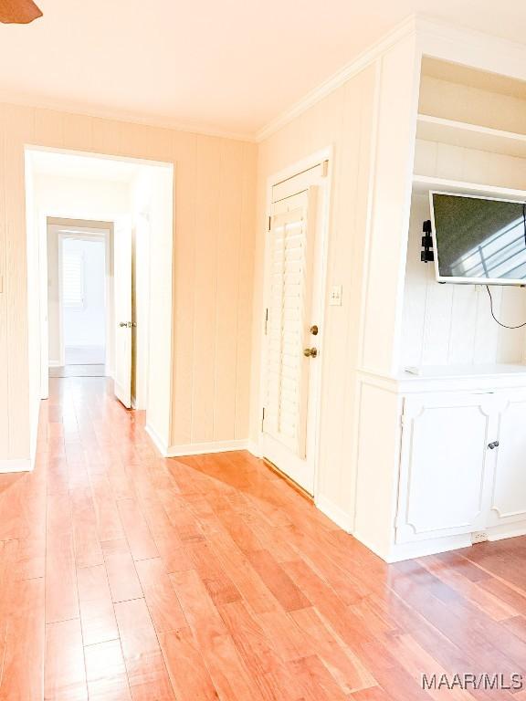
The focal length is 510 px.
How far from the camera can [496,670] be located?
1.77 metres

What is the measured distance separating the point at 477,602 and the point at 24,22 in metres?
2.74

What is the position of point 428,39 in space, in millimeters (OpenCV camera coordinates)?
(735, -1379, 2254)

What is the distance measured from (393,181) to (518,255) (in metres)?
0.84

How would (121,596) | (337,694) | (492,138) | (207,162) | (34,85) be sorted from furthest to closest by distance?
(207,162), (34,85), (492,138), (121,596), (337,694)

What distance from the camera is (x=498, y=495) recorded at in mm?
2682

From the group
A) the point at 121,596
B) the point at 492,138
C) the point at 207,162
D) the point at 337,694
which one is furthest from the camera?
the point at 207,162

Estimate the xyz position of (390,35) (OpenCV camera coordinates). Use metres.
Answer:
(0.59, -1.45, 2.34)

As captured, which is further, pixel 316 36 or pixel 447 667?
pixel 316 36

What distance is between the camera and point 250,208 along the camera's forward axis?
12.9 ft

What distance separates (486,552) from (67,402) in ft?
14.6

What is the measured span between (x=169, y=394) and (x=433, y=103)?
2.57m

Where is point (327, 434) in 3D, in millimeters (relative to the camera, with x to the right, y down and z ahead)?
(379, 492, 2992)

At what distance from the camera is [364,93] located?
8.61ft

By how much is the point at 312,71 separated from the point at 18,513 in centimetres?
295

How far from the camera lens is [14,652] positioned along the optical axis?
5.86 ft

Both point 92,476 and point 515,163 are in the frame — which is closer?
point 515,163

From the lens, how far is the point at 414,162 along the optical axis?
8.41 ft

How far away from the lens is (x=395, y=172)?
2.37 meters

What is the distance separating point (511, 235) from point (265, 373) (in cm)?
190

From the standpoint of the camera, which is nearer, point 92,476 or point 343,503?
point 343,503

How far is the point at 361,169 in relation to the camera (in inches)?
105

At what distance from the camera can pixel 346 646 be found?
1.86 m
